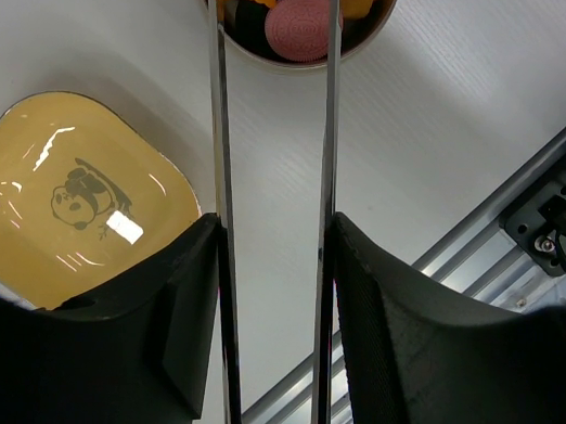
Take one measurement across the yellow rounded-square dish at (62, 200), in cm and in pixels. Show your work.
Physical span ≈ 13.5 cm
Edge pixels: (1, 281), (131, 130)
Span in pixels = √((131 − 1)² + (281 − 130)²) = 199 px
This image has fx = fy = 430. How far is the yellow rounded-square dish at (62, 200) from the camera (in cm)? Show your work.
Distance from the camera = focal length × physical span / span in pixels = 430 × 13.5 / 199 = 29.2 cm
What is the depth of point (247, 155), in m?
0.299
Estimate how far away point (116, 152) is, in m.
0.290
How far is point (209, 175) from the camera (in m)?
0.302
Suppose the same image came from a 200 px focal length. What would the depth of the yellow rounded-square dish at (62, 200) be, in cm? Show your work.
Distance from the camera = focal length × physical span / span in pixels = 200 × 13.5 / 199 = 13.6 cm
